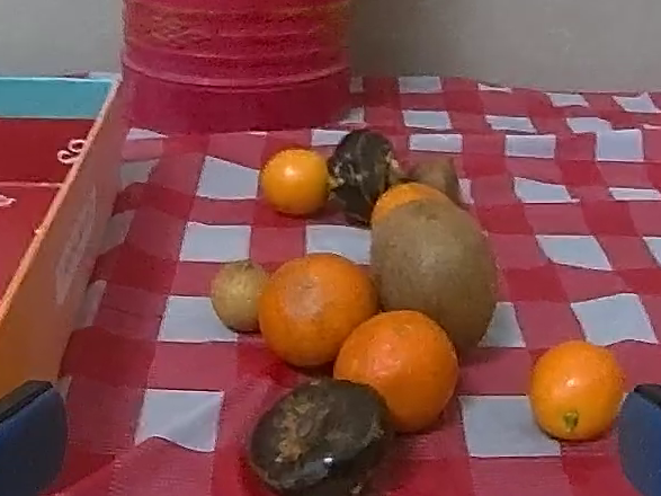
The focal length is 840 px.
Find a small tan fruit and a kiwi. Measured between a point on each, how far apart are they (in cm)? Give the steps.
Small tan fruit: pixel (235, 286), depth ~ 31.0 cm
Kiwi: pixel (430, 251), depth ~ 28.3 cm
Difference across the image ~ 7.1 cm
Depth difference = 31.0 - 28.3 = 2.7 cm
Distance = sqrt(difference across the image**2 + depth difference**2) = sqrt(7.1**2 + 2.7**2) = 7.6 cm
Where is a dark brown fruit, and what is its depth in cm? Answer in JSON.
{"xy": [318, 450], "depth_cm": 22.4}
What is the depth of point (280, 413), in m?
0.24
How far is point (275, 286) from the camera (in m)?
0.29
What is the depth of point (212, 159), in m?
0.45
